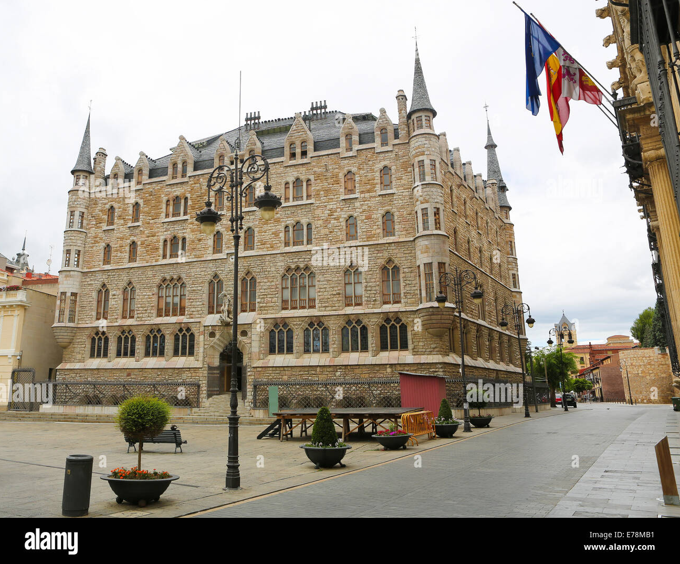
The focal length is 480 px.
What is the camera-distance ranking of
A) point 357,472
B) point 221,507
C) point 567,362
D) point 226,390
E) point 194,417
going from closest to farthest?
point 221,507 < point 357,472 < point 194,417 < point 226,390 < point 567,362

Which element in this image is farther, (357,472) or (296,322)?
(296,322)

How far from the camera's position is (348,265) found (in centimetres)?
3144

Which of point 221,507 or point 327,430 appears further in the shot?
point 327,430

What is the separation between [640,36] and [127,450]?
1621cm

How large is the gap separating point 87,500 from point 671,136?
9012 mm

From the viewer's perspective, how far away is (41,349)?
3837 centimetres

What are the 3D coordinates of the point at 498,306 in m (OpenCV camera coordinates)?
(13.99, 2.13, 42.41)

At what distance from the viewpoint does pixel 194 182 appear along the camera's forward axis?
3637 centimetres

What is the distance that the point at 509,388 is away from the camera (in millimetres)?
37291

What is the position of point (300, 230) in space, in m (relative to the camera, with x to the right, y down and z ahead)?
(-2.75, -3.60, 33.18)

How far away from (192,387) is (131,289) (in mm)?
9711

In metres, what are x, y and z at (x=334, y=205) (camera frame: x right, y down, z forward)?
(-0.38, -5.16, 32.47)

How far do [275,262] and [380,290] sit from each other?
7.71 meters

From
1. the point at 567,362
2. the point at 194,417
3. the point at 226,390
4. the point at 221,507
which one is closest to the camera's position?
the point at 221,507

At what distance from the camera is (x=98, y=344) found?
36.4 m

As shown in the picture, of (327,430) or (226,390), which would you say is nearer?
(327,430)

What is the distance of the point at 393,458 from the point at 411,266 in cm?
1830

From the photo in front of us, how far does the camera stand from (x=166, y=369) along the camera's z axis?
33.8 metres

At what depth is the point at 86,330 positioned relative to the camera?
36.6 meters

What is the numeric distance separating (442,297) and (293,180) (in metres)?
17.0

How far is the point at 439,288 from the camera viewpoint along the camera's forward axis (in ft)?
92.1

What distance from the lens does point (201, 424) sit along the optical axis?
89.3 ft
